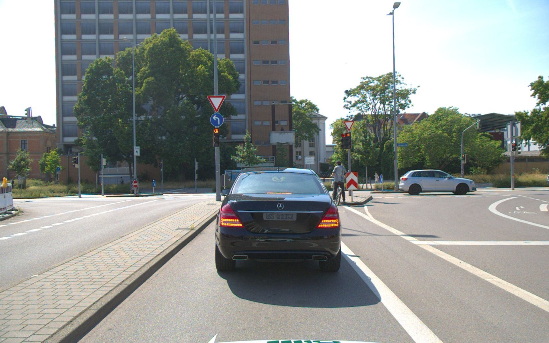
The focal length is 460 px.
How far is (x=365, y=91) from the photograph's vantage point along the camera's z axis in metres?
78.0

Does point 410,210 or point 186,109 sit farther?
point 186,109

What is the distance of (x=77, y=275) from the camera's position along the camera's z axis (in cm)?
607

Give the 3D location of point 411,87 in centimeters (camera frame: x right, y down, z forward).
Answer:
(2194, -1276, 7651)

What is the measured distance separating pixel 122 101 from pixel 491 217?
4980cm

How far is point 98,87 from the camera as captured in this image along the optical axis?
5846 cm

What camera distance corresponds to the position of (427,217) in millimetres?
14739

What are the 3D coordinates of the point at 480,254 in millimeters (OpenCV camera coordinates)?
(3669, 1492, 8423)

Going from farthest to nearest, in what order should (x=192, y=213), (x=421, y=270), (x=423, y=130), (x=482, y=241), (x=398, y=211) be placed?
(x=423, y=130) → (x=398, y=211) → (x=192, y=213) → (x=482, y=241) → (x=421, y=270)

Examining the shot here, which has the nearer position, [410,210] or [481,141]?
[410,210]

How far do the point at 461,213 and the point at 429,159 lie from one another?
1384 inches

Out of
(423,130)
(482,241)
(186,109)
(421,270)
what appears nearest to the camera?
(421,270)

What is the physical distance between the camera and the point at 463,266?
24.2ft

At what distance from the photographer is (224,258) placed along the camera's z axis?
22.0ft

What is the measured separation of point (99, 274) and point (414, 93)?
3082 inches

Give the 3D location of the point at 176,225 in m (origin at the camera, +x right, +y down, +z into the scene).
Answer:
(-2.55, 1.34, 11.50)

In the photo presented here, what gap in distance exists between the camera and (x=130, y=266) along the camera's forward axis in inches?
261

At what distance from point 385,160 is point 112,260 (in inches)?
2548

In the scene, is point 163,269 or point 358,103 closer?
point 163,269

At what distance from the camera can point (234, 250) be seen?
19.8ft

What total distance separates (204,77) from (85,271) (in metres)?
55.1

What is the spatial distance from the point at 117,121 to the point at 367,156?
1215 inches

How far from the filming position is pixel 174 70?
2313 inches
